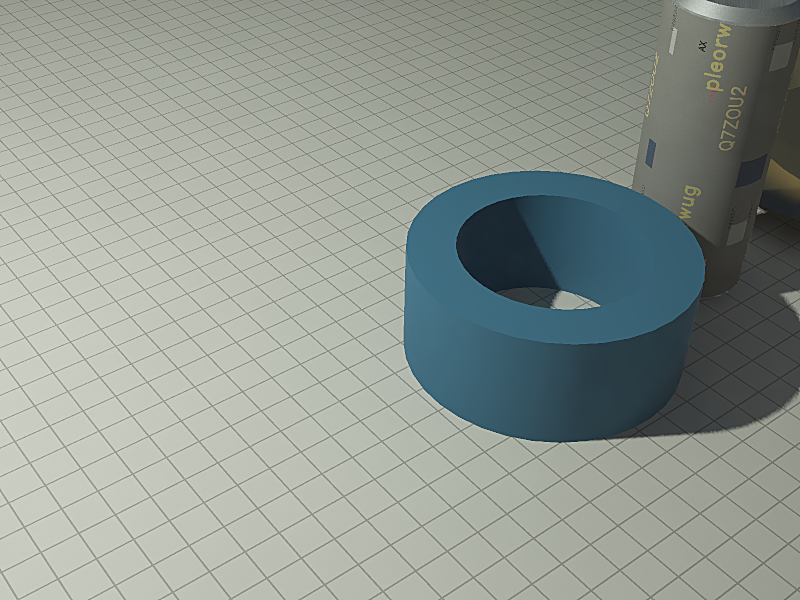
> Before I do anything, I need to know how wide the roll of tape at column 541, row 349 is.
10.9 centimeters
